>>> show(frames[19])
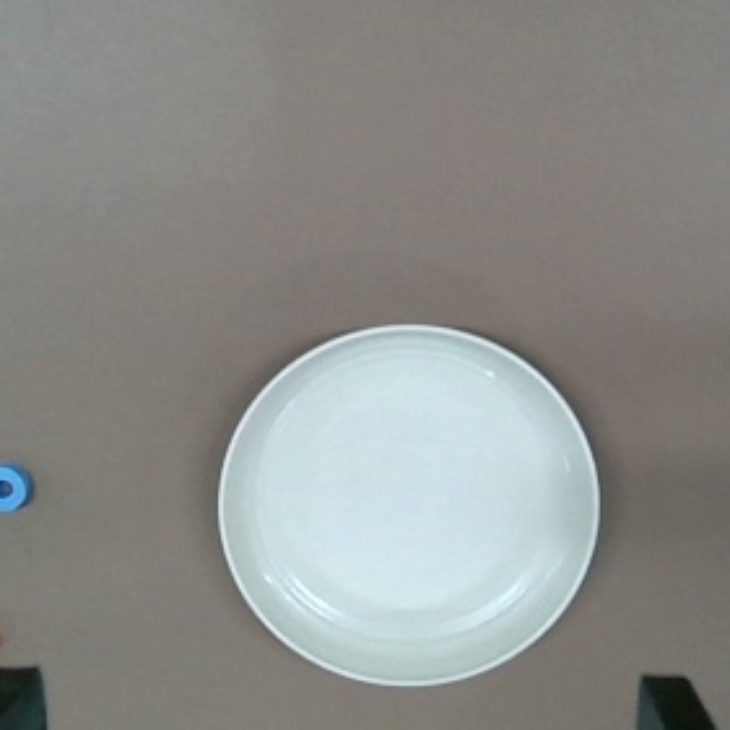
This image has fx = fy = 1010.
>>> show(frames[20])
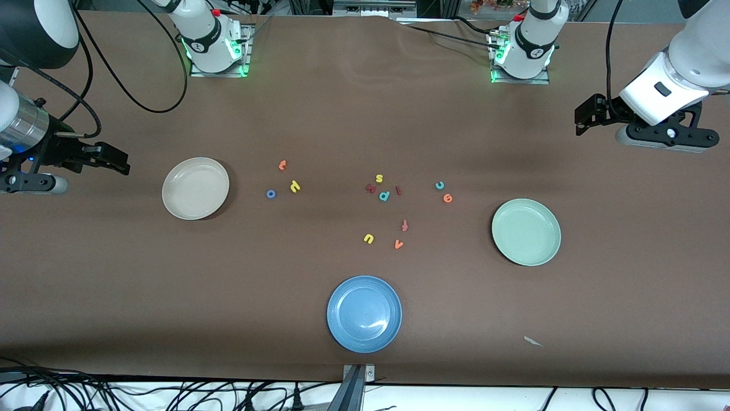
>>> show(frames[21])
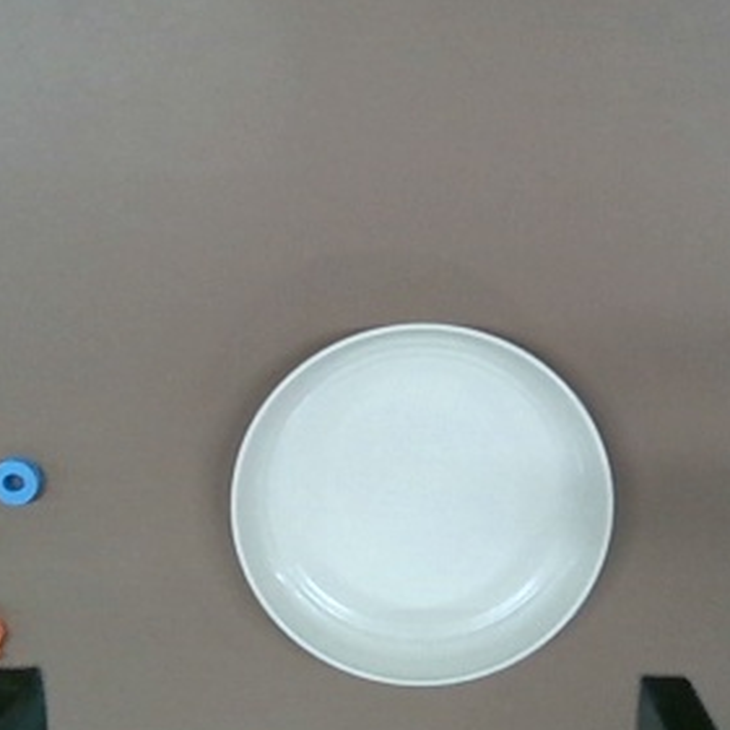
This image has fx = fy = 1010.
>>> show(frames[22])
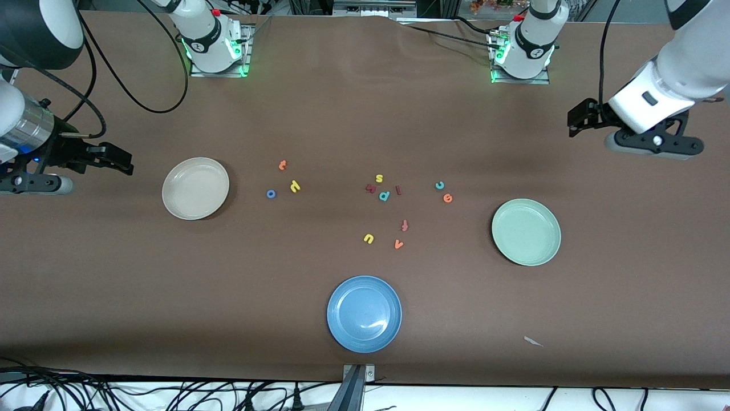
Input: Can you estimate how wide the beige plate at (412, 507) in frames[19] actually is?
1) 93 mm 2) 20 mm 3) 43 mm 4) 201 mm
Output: 4) 201 mm
